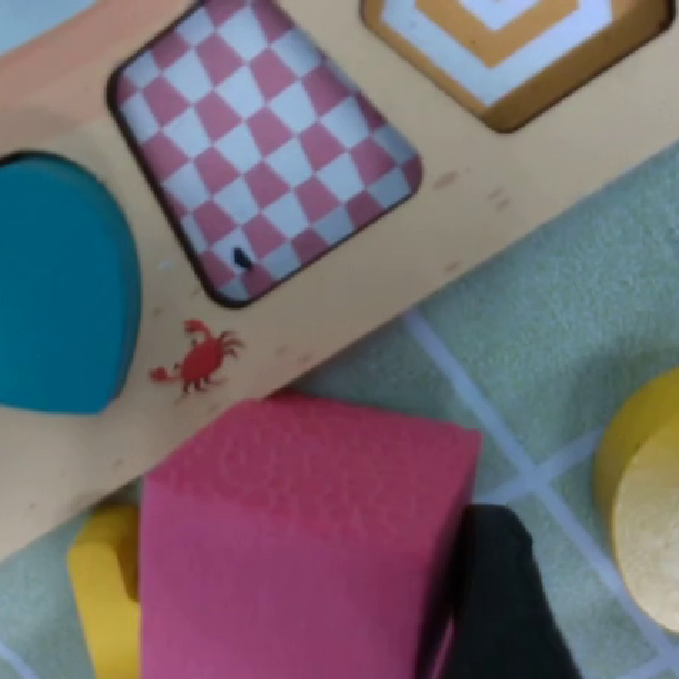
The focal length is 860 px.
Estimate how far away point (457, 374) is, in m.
0.128
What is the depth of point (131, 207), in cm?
11.7
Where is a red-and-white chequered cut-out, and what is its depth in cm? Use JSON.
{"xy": [268, 159], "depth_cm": 11.7}
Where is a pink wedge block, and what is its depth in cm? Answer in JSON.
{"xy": [297, 542], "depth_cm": 9.4}
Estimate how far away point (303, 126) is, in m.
0.115
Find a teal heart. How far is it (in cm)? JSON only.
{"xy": [12, 300], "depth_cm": 11.6}
